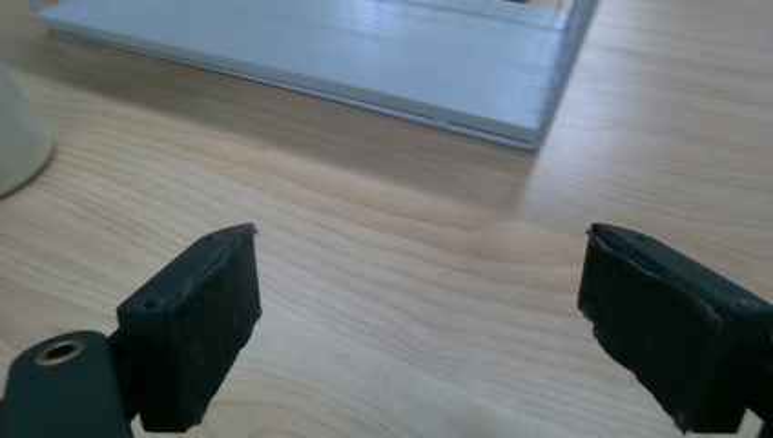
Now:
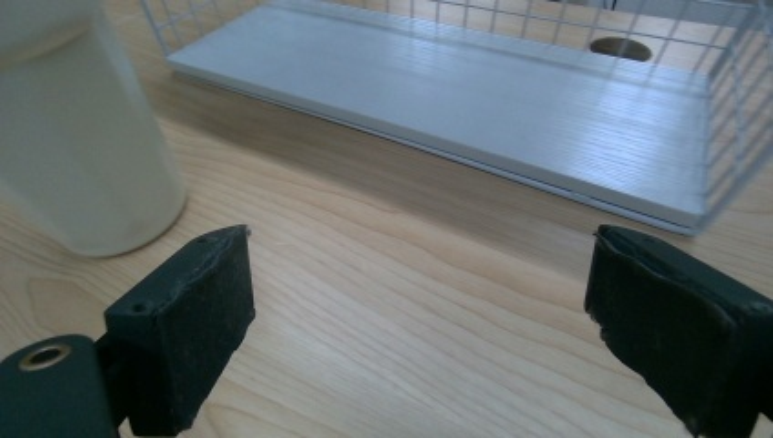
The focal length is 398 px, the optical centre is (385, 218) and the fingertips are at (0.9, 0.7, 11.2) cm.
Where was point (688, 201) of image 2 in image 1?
[528, 118]
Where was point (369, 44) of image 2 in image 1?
out of view
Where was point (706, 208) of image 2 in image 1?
[542, 123]
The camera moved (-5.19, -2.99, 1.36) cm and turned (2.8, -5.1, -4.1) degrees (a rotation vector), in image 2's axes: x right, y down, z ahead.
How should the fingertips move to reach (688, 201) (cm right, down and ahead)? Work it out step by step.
In image 1: (528, 118)
Lens distortion: small
Without the rotation = (528, 118) rotated by (-2.8, 5.1, 4.1) degrees = (574, 147)
Shift in x = 574 - 688 = -114 px
Pixels from centre = 574 - 385 = 189 px
Depth = (focal length * move right - pixels from centre * move ahead) / shift = (398 * (-5.19) - 189 * 1.36) / (-114) = (-2065.62 - 257.04) / (-114) = -2322.66 / (-114) = 20.4 cm
Right of the camera ≈ 15.7 cm
Down from the camera ≈ -0.9 cm
Offset = (right, down, depth) - fingertips = (15.7, -0.9, 20.4) - (0.9, 0.7, 11.2) = (14.8, -1.6, 9.2) cm
Is that point where the fingertips would close? no
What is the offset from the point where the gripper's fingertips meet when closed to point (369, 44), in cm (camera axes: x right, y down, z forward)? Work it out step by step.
In image 1: out of view, so can't triangulate
Depth ≈ 33.0 cm
Right of the camera = (x - centre x) * depth / focal length = (369 - 385) * 33.0 / 398 = -1.3 cm
Down from the camera = (y - centre y) * depth / focal length = (44 - 218) * 33.0 / 398 = -14.4 cm
Offset = (right, down, depth) - fingertips = (-1.3, -14.4, 33.0) - (0.9, 0.7, 11.2) = (-2.2, -15.1, 21.8) cm
Is that point where the fingertips would close? no
